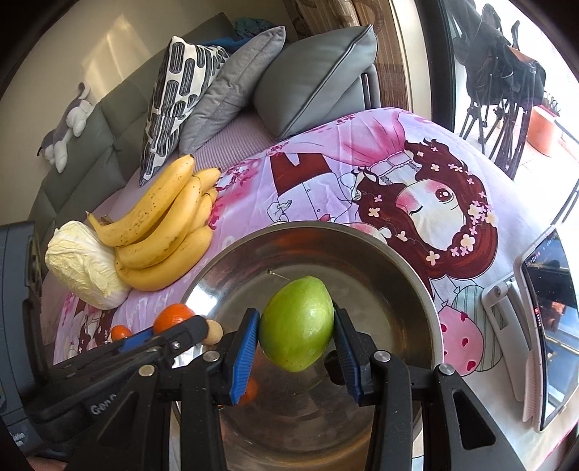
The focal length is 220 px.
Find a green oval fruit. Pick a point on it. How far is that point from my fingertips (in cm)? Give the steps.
Where the fingertips would meet: pixel (295, 316), depth ≈ 12.9 cm
Green oval fruit: pixel (296, 324), depth ≈ 10.3 cm
Forward = object depth - fingertip depth = 10.3 - 12.9 = -2.6 cm
Right of the fingertips ≈ 0.0 cm
Down from the fingertips ≈ -0.4 cm
Straight-line distance = √(forward² + right² + down²) = √((-2.6)² + 0.0² + (-0.4)²) = 2.6 cm
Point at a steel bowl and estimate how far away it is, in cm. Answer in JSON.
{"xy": [302, 421], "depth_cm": 14.4}
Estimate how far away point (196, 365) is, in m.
0.069
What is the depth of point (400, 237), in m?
0.194
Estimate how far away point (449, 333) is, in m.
0.138
